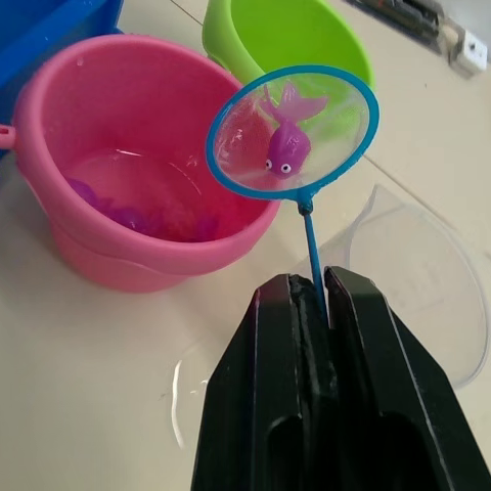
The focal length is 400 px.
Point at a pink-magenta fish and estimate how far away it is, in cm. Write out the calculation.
Location: (291, 145)
Opposite edges: (269, 170), (297, 90)
Span in pixels = √((297 − 269)² + (170 − 90)²) = 85 px
Real span ≈ 3.8 cm
Distance = focal length × real span / span in pixels = 400 × 3.8 / 85 = 17.9 cm
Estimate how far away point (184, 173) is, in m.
0.247
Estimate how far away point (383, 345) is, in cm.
6.4
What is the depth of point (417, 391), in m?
0.059
